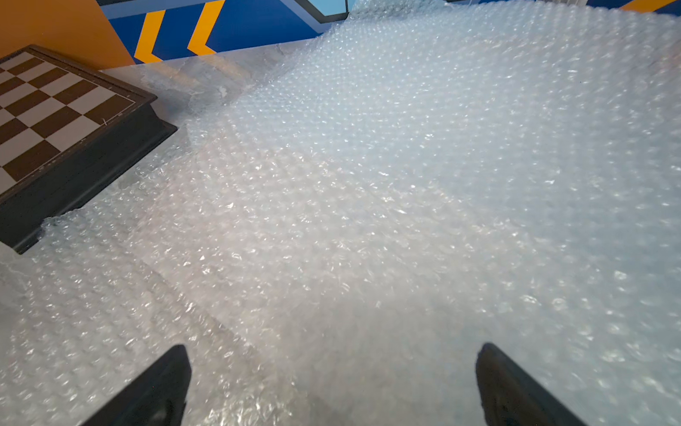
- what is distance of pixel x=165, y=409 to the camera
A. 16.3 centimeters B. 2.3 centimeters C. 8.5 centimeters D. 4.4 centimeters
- C.
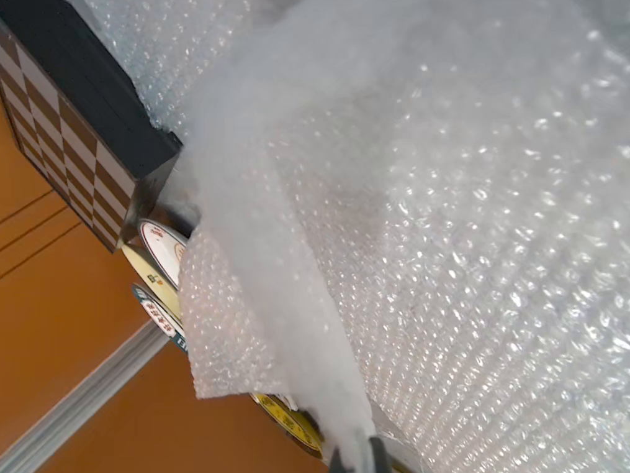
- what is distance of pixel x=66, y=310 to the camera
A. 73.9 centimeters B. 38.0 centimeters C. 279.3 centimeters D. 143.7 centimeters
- A.
